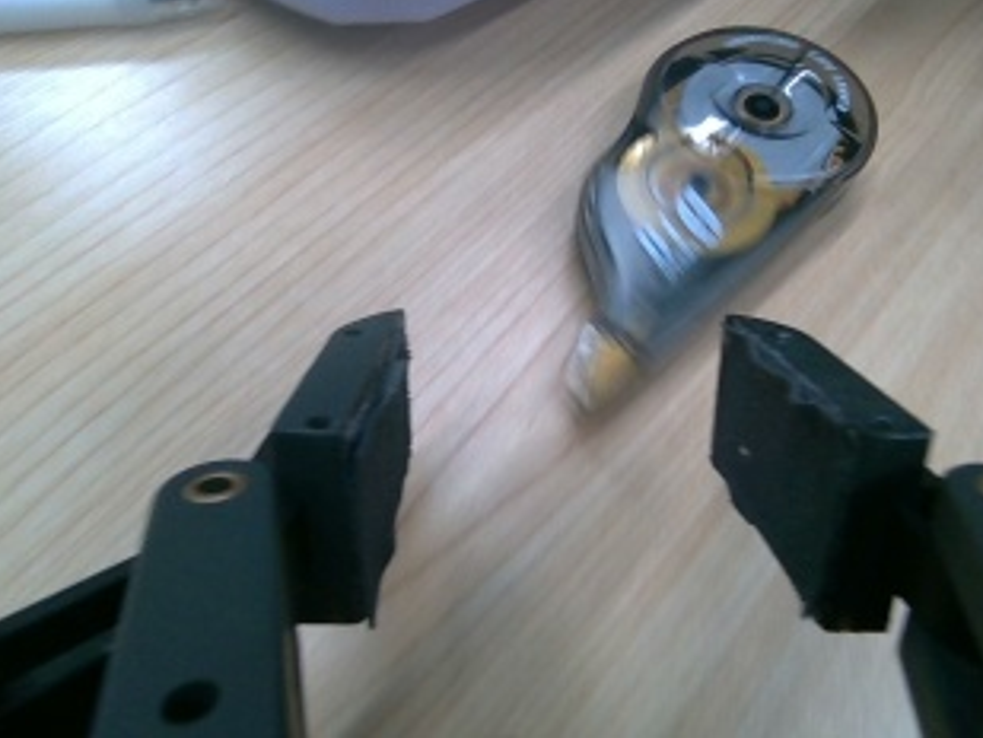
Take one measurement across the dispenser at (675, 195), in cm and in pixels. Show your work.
True span ~ 3.8 cm
Opposite edges: (621, 138), (750, 274)
Apparent span = sqrt((750 - 621)**2 + (274 - 138)**2) = 187 px
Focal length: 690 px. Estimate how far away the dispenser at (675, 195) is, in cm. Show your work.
Distance = focal length * true span / apparent span = 690 * 3.8 / 187 = 14.0 cm
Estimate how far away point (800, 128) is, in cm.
14.2
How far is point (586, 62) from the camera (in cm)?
17.0
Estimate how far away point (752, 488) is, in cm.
8.5
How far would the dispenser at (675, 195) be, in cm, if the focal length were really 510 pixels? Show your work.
Distance = focal length * true span / apparent span = 510 * 3.8 / 187 = 10.4 cm
